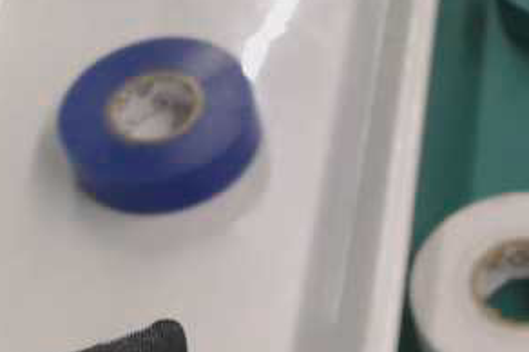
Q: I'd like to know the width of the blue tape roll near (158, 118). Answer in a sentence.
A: The real width of the blue tape roll near (158, 118) is roughly 71 millimetres.
